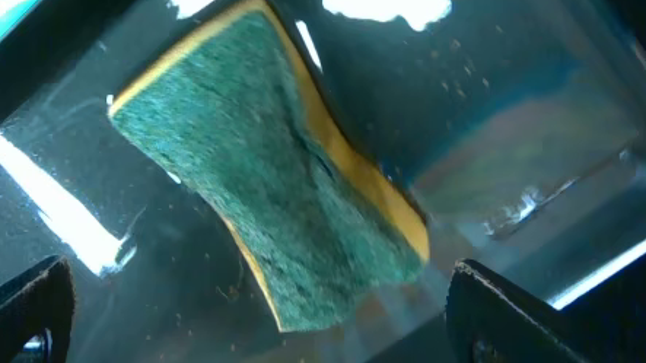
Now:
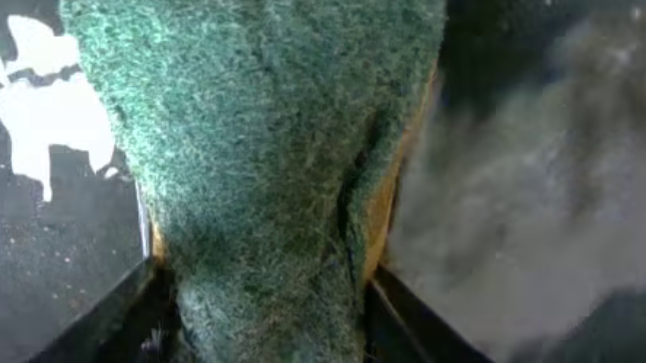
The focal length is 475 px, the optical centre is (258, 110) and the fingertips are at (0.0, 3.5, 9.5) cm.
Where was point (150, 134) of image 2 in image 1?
[184, 157]
